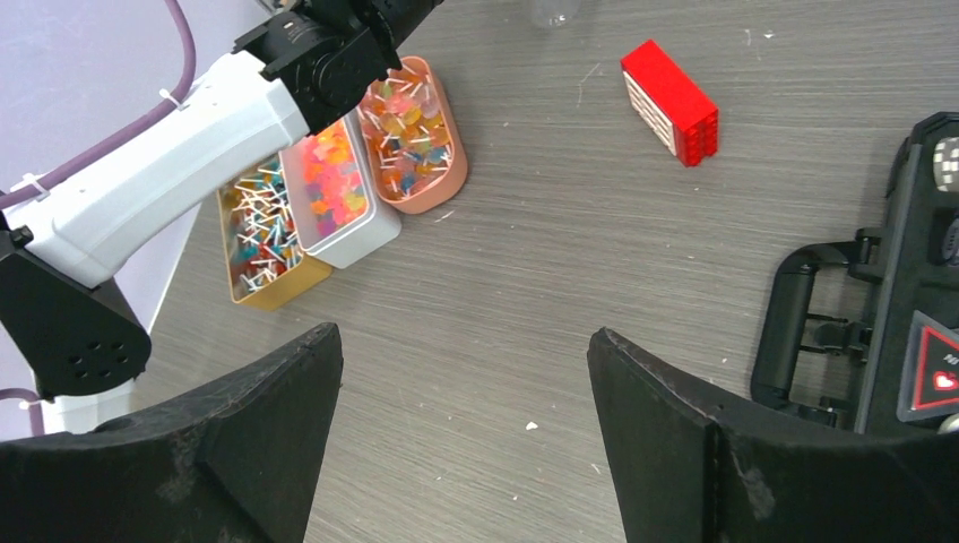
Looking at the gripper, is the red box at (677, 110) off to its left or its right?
right

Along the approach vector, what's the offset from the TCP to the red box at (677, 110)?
10.9 in

